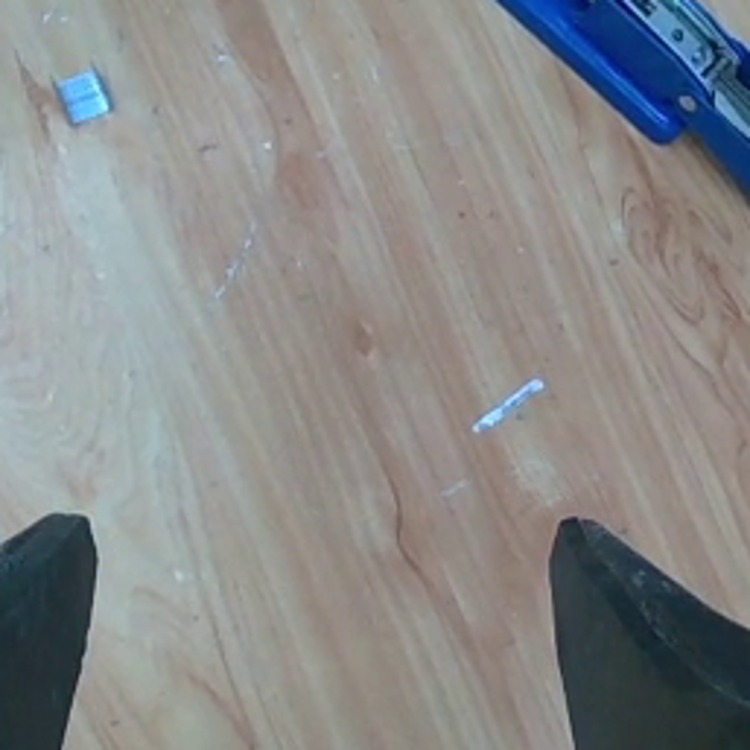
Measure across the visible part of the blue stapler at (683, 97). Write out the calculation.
Real size ~ 3.8 cm
Edges: (646, 136), (738, 42)
Apparent size = sqrt((738 - 646)**2 + (136 - 42)**2) = 132 px
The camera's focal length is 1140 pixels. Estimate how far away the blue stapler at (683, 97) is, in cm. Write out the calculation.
Depth = focal length * real size / apparent size = 1140 * 3.8 / 132 = 32.8 cm
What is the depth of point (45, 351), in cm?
31.5
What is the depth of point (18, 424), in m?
0.31
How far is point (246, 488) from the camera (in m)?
0.32
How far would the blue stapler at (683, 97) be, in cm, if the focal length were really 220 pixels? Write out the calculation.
Depth = focal length * real size / apparent size = 220 * 3.8 / 132 = 6.3 cm
